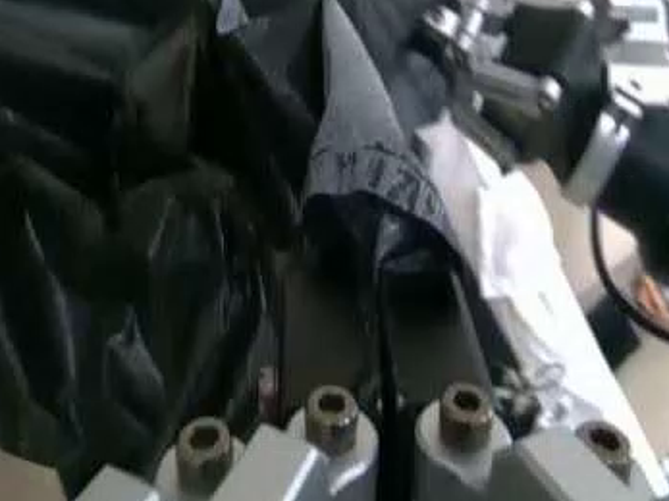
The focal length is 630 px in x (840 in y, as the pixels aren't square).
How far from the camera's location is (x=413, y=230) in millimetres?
125

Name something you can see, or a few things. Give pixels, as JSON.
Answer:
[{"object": "bag", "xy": [37, 209]}]

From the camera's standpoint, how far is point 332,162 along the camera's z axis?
12.8 cm

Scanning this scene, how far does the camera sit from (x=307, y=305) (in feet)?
0.385

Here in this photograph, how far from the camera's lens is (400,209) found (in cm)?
12.3
